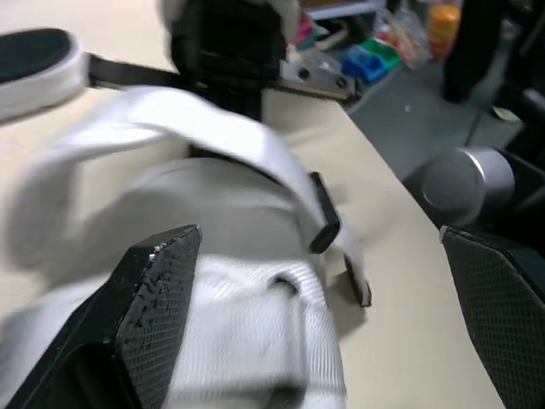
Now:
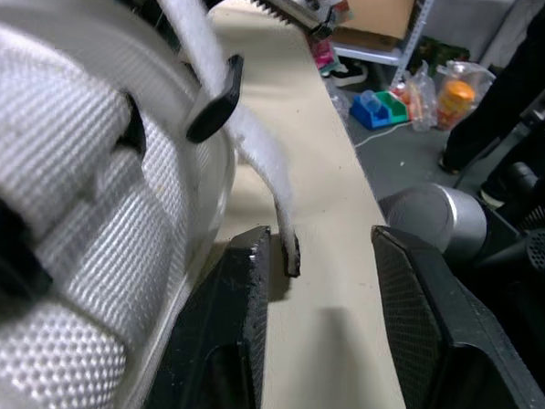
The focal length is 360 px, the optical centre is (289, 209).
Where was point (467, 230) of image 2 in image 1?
[497, 183]
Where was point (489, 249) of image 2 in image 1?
[520, 194]
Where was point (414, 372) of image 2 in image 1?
on the gripper
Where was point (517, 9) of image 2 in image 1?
out of view
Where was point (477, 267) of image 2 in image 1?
[514, 213]
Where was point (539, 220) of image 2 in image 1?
out of view
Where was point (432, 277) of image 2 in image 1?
on the gripper
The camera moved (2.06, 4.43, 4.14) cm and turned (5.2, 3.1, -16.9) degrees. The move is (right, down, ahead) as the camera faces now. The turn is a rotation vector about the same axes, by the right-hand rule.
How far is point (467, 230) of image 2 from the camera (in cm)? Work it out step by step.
Match in image 1: (497, 183)
Lens distortion: small
With the camera's turn undone = (497, 183) rotated by (-5.2, -3.1, 16.9) degrees = (467, 273)
Parallax in y = 273 - 230 = 43 px
Pixels from centre = 273 - 209 = 64 px
Depth = (focal length · move down - pixels from centre · move ahead) / parallax = (360 · 4.43 - 64 · 4.14) / 43 = (1594.8 - 264.96) / 43 = 1329.84 / 43 = 30.9 cm
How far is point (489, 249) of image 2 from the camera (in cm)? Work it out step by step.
Match in image 1: (520, 194)
Lens distortion: small
With the camera's turn undone = (520, 194) rotated by (-5.2, -3.1, 16.9) degrees = (485, 290)
Parallax in y = 290 - 249 = 41 px
Pixels from centre = 290 - 209 = 81 px
Depth = (focal length · move down - pixels from centre · move ahead) / parallax = (360 · 4.43 - 81 · 4.14) / 41 = (1594.8 - 335.34) / 41 = 1259.46 / 41 = 30.7 cm
